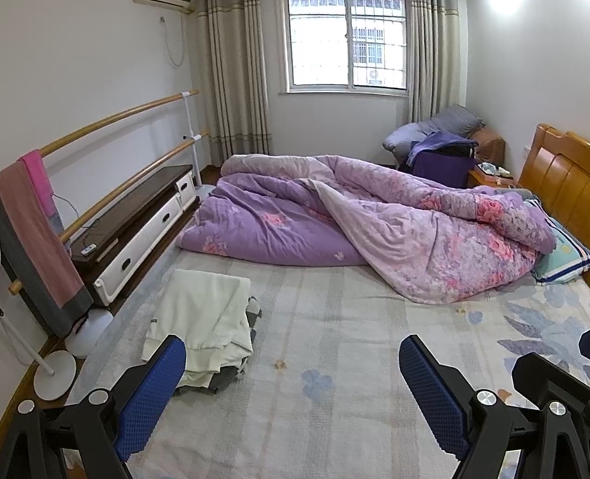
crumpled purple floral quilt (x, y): (376,224)
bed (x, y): (338,407)
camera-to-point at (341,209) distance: 111 cm
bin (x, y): Not in this picture
